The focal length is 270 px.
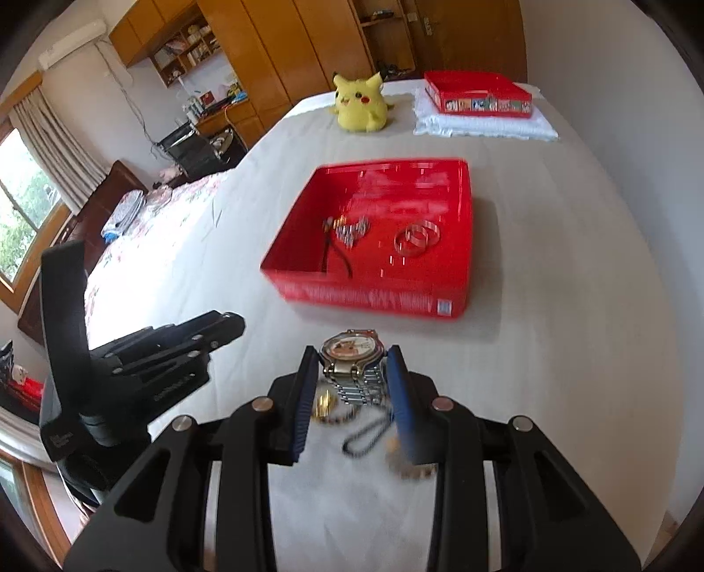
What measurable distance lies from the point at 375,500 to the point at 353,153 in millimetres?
619

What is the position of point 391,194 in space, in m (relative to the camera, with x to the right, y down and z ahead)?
(0.065, -0.160, 0.439)

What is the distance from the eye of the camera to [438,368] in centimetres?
27.0

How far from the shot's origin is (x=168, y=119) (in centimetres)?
204.9

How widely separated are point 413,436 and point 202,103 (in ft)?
11.891

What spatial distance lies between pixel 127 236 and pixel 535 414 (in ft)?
8.091

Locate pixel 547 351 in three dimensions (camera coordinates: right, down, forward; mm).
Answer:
(217, 71, 238)

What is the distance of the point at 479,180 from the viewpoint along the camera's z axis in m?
0.404

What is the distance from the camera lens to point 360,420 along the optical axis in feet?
0.866

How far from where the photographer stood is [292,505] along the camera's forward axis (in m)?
0.223

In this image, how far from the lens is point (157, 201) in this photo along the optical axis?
174.3 cm

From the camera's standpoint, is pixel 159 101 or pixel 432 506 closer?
pixel 432 506

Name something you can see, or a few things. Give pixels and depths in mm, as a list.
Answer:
- steel wristwatch (350, 347): 131 mm

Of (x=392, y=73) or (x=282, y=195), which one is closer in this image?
(x=282, y=195)

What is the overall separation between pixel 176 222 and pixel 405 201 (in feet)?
5.194

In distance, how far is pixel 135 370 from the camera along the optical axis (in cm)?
10.5

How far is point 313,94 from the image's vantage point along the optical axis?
1.765 m

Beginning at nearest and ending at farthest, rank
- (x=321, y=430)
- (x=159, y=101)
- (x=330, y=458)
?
(x=330, y=458) → (x=321, y=430) → (x=159, y=101)
